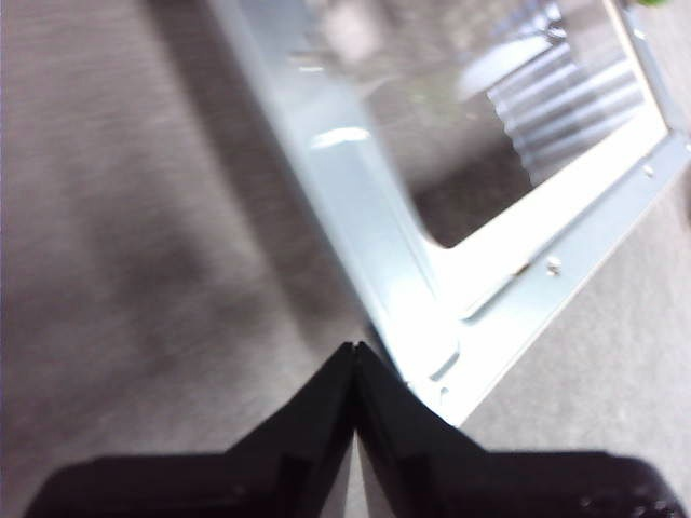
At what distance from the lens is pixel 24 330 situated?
0.120 meters

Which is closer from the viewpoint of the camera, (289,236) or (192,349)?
(192,349)

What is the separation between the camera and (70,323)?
0.126 metres

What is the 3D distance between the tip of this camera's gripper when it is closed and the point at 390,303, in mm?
21

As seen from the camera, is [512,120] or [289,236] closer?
[289,236]

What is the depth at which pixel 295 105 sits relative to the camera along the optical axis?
128 mm

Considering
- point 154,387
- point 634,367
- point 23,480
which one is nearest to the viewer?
point 23,480

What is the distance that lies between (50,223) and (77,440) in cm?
5.6

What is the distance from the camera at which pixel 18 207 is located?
0.124 meters

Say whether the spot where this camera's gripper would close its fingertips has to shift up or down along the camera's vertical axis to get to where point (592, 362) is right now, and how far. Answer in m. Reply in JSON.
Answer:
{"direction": "down", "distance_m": 0.029}

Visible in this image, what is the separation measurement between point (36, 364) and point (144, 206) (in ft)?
0.164

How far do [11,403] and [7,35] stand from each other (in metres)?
0.095

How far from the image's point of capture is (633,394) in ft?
0.995

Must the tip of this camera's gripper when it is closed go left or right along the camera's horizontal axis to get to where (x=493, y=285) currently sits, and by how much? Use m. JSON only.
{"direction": "right", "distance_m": 0.045}

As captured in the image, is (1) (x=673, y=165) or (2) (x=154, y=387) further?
(1) (x=673, y=165)

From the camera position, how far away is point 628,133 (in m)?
0.266

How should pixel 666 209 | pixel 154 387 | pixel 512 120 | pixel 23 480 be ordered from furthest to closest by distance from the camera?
1. pixel 666 209
2. pixel 512 120
3. pixel 154 387
4. pixel 23 480

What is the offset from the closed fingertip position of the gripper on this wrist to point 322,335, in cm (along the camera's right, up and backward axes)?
(-1.2, 0.3, -4.9)

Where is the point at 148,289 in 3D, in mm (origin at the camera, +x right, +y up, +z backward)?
(-58, -9, -139)

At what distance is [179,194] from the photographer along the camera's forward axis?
0.150 meters

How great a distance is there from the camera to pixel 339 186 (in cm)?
13.0

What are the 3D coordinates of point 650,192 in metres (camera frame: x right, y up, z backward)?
(0.151, 0.034, -0.251)

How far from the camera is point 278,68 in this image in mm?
128

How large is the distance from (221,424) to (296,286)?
0.050 m

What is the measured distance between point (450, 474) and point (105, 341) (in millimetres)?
108

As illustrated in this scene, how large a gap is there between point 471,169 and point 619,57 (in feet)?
0.443

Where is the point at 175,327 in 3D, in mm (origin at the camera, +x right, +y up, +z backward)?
(-51, -20, -142)
